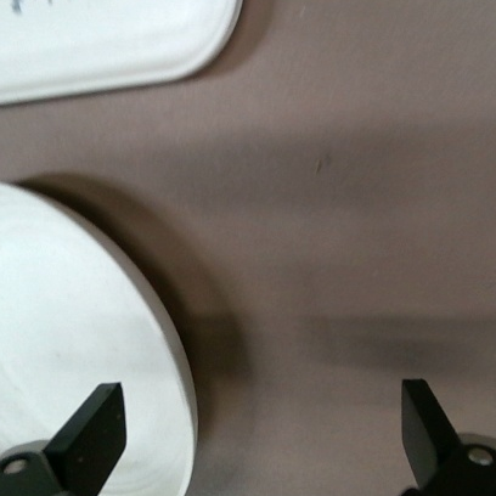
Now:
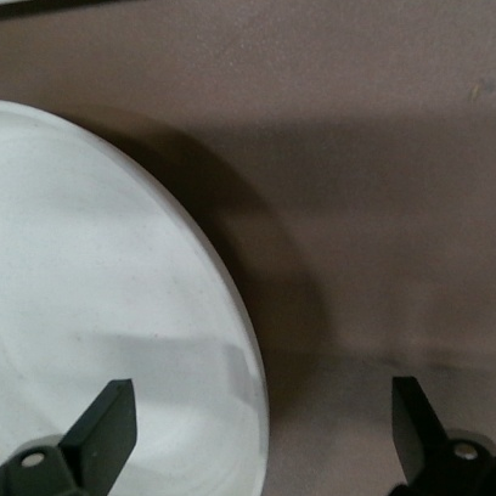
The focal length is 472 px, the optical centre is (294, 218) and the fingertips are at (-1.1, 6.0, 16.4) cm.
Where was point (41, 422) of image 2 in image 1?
[34, 424]
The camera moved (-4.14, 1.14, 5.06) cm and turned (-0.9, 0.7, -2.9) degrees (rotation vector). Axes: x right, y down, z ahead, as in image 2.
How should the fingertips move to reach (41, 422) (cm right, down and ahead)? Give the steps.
Same point in image 1: (34, 424)
Lens distortion: small, but there's too little parallax to triangulate reliably
Estimated depth ≈ 23.2 cm
Right of the camera ≈ -12.6 cm
Down from the camera ≈ 10.2 cm
Offset = (right, down, depth) - fingertips = (-12.6, 10.2, 23.2) - (-1.1, 6.0, 16.4) = (-11.5, 4.2, 6.8) cm
Is that point where the fingertips would close? no
